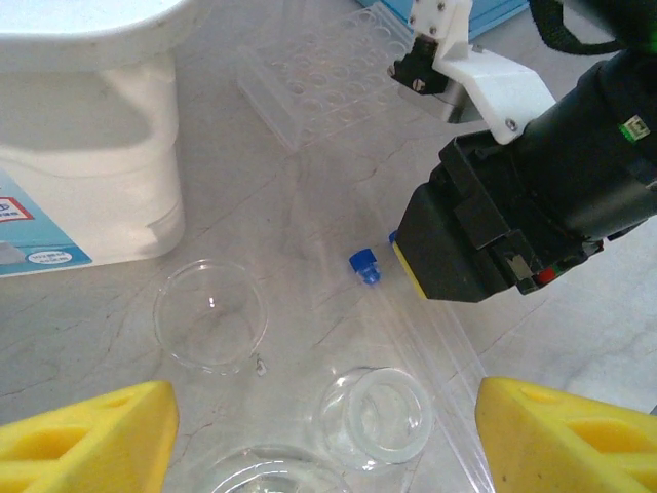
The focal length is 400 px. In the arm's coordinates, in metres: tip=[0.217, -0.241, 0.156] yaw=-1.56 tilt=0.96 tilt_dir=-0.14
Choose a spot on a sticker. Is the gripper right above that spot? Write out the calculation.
Sticker: at (35, 245)
Going straight down, the gripper lands at: (272, 434)
Gap right in the image ≈ -0.117 m
Gap up in the image ≈ 0.075 m
Image right, in the arm's axes = (cos(yaw), sin(yaw)) = (cos(-1.56), sin(-1.56)) = (0.011, -1.000)
Image up, in the arm's axes = (-sin(yaw), cos(yaw)) = (1.000, 0.011)
Move = gap right × image right + gap up × image up = -0.117 × (0.011, -1.000) + 0.075 × (1.000, 0.011) = (0.074, 0.118) m
New position = tip + move = (0.217, -0.241) + (0.074, 0.118) = (0.291, -0.123) m
Length of the move = √(0.074² + 0.118²) = 0.139 m
Lined up (within 0.02 m)? 0.139 ≥ 0.02, so no
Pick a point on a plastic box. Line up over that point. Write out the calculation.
Plastic box: at (313, 84)
Going straight down, the gripper lands at: (272, 434)
Gap right in the image ≈ 0.019 m
Gap up in the image ≈ 0.251 m
Image right, in the arm's axes = (cos(yaw), sin(yaw)) = (cos(-1.56), sin(-1.56)) = (0.011, -1.000)
Image up, in the arm's axes = (-sin(yaw), cos(yaw)) = (1.000, 0.011)
Move = gap right × image right + gap up × image up = 0.019 × (0.011, -1.000) + 0.251 × (1.000, 0.011) = (0.251, -0.016) m
New position = tip + move = (0.217, -0.241) + (0.251, -0.016) = (0.468, -0.257) m
Length of the move = √(0.251² + (-0.016)²) = 0.252 m
Lined up before the move (within 0.02 m)? 0.252 ≥ 0.02, so no
